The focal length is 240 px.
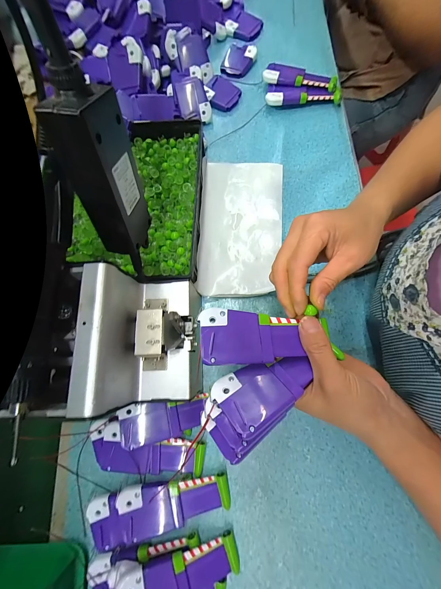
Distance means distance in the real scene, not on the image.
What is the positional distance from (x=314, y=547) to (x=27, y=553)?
0.324m

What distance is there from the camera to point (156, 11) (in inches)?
16.18

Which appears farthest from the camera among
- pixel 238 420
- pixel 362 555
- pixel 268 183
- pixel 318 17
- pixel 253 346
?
pixel 318 17

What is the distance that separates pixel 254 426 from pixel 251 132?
434mm

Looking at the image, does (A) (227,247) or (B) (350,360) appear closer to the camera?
(B) (350,360)

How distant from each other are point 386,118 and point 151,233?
73.3 centimetres

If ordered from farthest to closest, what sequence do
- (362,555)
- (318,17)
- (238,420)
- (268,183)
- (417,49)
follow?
1. (417,49)
2. (318,17)
3. (268,183)
4. (362,555)
5. (238,420)

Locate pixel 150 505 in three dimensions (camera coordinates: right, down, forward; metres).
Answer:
(-0.077, 0.232, 0.263)

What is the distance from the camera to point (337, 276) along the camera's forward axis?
0.686 ft

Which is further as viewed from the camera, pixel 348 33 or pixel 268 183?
pixel 348 33

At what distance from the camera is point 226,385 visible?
20.9 cm

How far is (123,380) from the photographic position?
244 millimetres

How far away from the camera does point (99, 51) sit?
0.401 meters

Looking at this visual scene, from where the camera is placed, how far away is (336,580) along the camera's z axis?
0.250 meters

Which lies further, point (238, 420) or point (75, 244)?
point (75, 244)

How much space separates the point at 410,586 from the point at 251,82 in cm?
71.3

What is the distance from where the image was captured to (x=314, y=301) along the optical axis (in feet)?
0.683

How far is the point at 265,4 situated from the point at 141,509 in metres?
0.850

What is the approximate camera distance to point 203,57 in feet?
1.345

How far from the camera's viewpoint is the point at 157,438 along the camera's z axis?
0.895 feet

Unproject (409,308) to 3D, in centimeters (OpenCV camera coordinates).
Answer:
(15.5, 1.2, 19.6)

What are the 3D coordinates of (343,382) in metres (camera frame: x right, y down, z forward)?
(0.097, 0.070, 0.188)

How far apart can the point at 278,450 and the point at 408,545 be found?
0.156m
